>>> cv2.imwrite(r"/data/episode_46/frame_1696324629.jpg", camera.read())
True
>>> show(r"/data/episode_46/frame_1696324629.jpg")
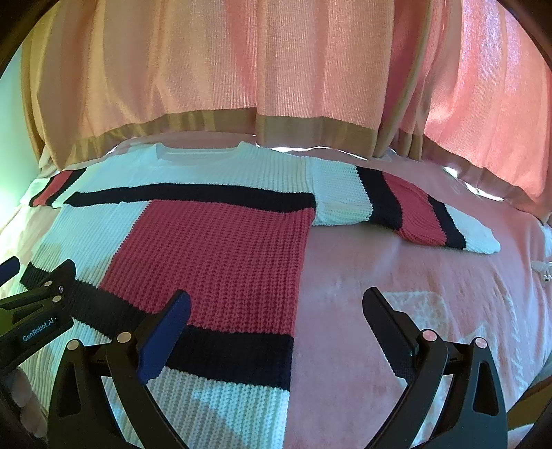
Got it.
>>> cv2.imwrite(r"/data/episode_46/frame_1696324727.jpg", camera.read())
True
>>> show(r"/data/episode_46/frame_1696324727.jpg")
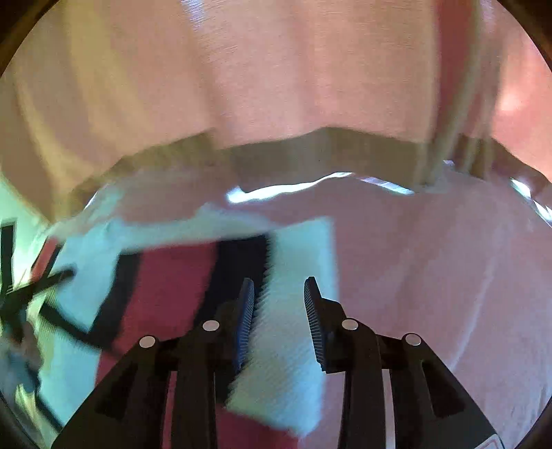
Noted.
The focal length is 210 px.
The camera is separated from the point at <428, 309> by 5.2 in.
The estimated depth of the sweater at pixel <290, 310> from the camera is 5.9 in.
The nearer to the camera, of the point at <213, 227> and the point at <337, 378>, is the point at <337, 378>.
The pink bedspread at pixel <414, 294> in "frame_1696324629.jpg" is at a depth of 7.9 in.
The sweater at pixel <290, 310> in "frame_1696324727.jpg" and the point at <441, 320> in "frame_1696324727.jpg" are 5.0 in apart.
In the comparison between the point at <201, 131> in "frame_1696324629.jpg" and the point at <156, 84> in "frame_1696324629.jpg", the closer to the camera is the point at <156, 84> in "frame_1696324629.jpg".
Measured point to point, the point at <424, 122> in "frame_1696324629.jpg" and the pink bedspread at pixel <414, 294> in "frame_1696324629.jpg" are 16.7 in apart.
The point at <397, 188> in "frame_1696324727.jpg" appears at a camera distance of 9.0 in.
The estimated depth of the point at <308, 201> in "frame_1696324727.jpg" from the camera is 9.4 in.
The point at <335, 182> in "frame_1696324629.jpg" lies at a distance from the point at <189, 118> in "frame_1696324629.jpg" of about 14.4 in.
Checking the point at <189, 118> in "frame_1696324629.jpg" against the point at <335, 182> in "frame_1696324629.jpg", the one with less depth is the point at <335, 182> in "frame_1696324629.jpg".
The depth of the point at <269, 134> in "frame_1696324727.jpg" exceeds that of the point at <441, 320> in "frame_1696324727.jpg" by 3.5 in.
